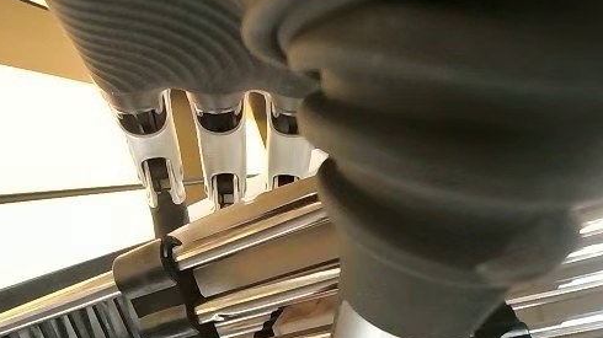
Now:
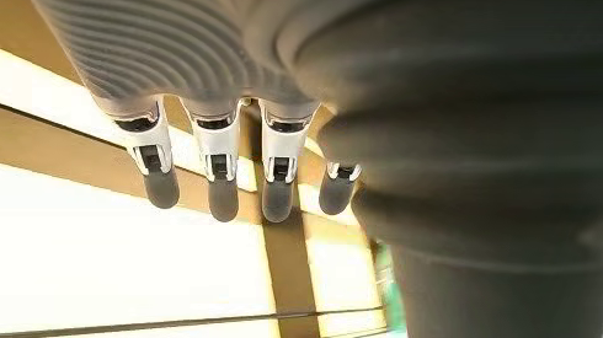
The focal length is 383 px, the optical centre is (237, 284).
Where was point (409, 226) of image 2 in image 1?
on the gripper
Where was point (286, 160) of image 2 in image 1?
moved
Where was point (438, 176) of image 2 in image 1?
on the gripper
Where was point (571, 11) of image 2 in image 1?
on the gripper
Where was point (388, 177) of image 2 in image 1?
on the gripper
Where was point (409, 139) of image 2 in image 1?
on the gripper
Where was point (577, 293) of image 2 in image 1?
on the gripper
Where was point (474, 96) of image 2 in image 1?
on the gripper
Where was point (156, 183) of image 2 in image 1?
moved
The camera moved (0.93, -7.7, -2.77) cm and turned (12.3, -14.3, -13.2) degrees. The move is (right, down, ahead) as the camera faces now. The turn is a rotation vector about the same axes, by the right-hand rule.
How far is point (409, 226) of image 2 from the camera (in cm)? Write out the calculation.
Match in image 1: it moves with the camera, so can't triangulate
Depth ≈ 6.1 cm
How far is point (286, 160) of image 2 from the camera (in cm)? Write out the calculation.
Match in image 1: it moved, so can't triangulate
Depth ≈ 16.2 cm
